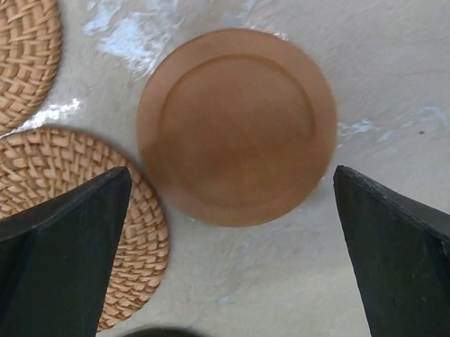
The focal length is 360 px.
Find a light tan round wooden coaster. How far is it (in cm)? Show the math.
Position in the image: (238, 117)
Opposite edges: (137, 128), (336, 128)
Span in the image = 336 − 137 = 199 px
True span ≈ 9.0 cm
Depth = focal length × true span ÷ span in the image = 360 × 9.0 ÷ 199 = 16.3 cm
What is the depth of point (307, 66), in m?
0.155
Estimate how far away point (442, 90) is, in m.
0.166
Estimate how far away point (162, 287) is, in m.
0.180
